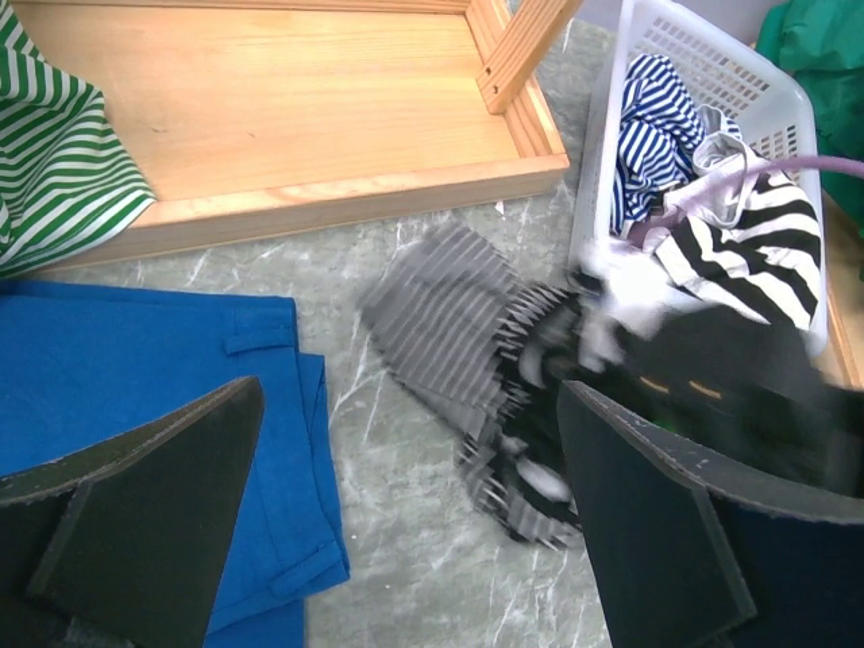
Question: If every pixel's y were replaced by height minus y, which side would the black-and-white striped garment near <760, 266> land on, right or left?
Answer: right

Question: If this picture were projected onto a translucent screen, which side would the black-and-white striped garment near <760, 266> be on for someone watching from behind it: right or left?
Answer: left

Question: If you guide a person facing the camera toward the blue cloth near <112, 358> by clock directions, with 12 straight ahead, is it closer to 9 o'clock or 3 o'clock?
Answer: 3 o'clock

